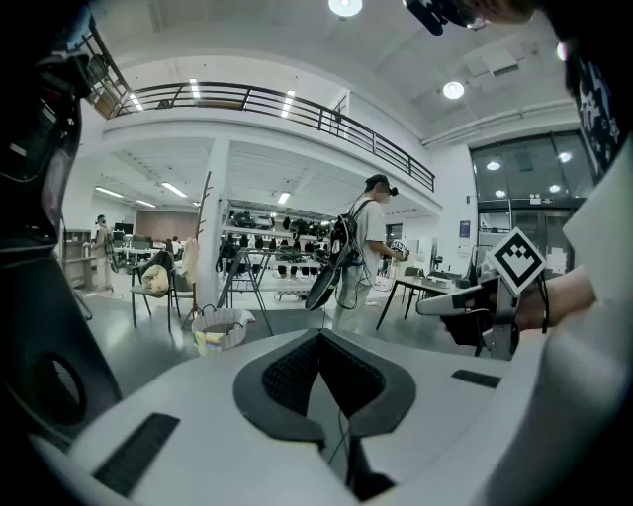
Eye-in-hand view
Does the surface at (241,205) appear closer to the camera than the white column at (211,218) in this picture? No
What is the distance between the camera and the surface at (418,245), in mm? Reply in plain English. The camera is separated from the surface at (418,245) by 4282 mm.
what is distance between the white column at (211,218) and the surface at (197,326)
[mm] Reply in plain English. From the white column at (211,218) to the surface at (197,326) it is 1356 mm.
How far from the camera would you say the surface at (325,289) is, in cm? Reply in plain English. The distance from the camera to the surface at (325,289) is 118.5 cm.
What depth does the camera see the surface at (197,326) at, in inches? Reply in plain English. The camera sees the surface at (197,326) at a depth of 35.8 in.
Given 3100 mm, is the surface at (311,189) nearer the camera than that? No
